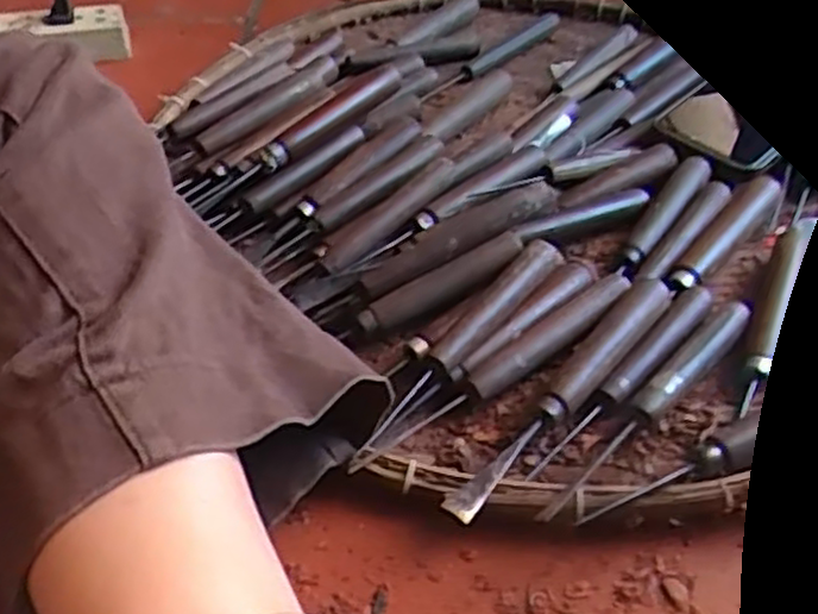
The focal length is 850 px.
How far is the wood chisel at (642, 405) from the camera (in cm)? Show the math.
Edge pixels: (536, 517), (747, 306)
Actual span: about 14.8 cm
Apparent span = sqrt((747 - 536)^2 + (517 - 306)^2) = 298 px
Depth = focal length * actual span / apparent span = 850 * 14.8 / 298 = 42.2 cm
